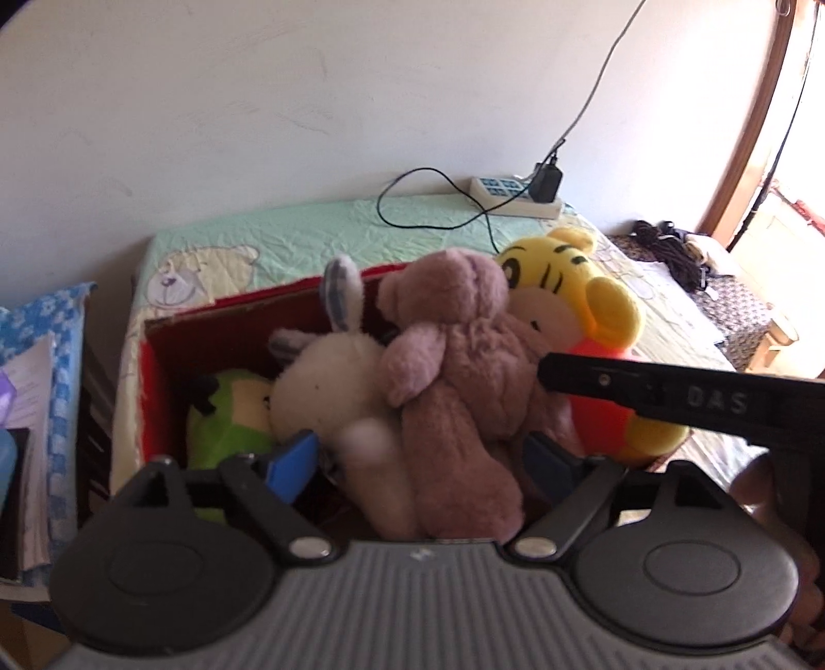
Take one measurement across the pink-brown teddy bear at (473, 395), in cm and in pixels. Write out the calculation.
Actual size ~ 7.2 cm
Opposite edges: (387, 398), (542, 393)
Apparent size = sqrt((542 - 387)**2 + (398 - 393)**2) = 155 px
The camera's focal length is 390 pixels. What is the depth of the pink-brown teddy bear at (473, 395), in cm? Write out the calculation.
Distance = focal length * actual size / apparent size = 390 * 7.2 / 155 = 18.1 cm
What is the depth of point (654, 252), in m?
0.935
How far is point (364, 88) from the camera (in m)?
0.464
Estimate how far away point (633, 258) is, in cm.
89.9
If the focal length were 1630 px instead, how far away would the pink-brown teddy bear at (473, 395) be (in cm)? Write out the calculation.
Distance = focal length * actual size / apparent size = 1630 * 7.2 / 155 = 75.7 cm
